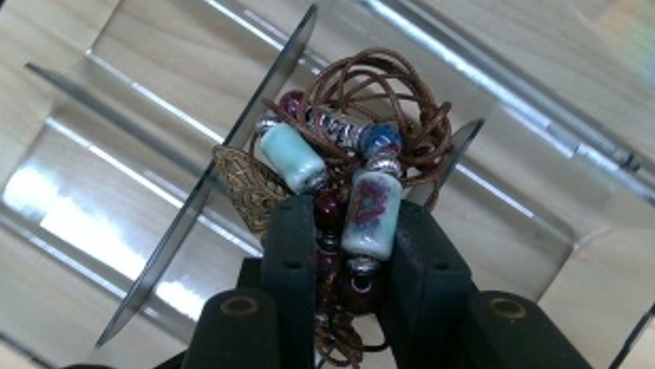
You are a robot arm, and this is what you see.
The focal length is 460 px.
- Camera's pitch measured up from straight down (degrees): 4 deg
